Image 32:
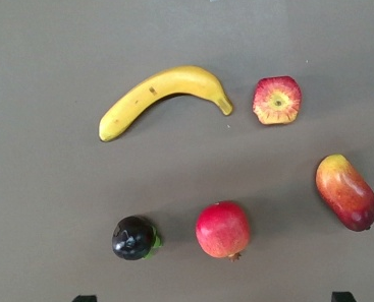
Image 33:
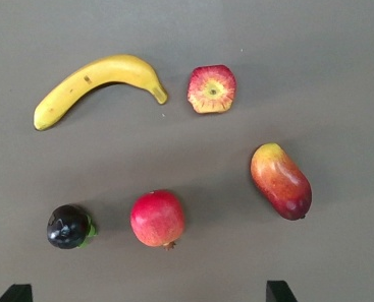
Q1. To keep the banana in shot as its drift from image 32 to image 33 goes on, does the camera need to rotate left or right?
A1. Left

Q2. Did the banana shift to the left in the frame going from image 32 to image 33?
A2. Yes

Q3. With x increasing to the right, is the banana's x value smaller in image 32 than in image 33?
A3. No

